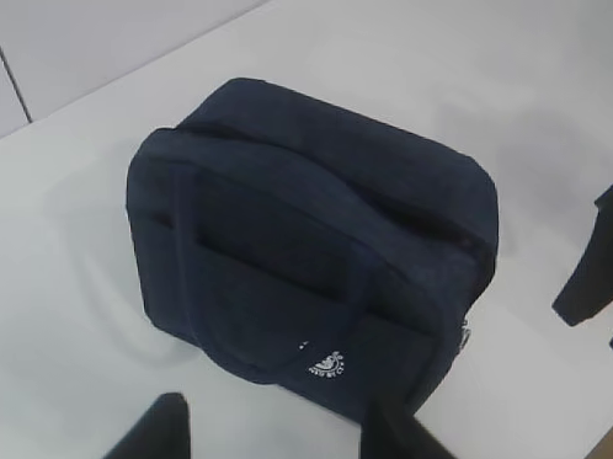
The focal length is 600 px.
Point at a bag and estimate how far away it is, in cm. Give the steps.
Position in the image: (315, 243)
Opposite edges: (128, 181), (467, 308)
Apparent span = √((467 - 128)² + (308 - 181)²) = 362 px
Real span ≈ 22.8 cm
Distance = focal length × real span / apparent span = 600 × 22.8 / 362 = 37.8 cm
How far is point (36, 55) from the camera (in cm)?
60.1
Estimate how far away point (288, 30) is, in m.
0.744
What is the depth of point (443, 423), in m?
0.476
